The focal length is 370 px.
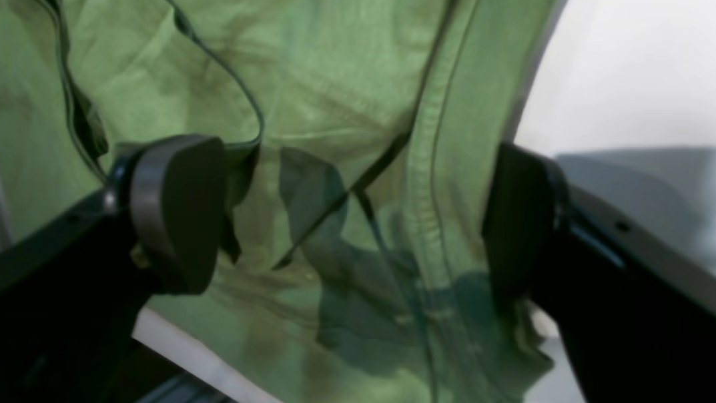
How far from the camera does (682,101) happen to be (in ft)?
0.269

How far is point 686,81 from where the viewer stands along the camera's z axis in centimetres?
8.0

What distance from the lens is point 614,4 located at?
0.270ft

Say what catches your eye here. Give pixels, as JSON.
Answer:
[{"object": "t-shirt", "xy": [334, 87]}]

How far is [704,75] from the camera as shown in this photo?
0.256ft

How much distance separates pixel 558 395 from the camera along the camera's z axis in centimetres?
10.6

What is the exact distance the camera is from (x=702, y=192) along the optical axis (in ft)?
0.284
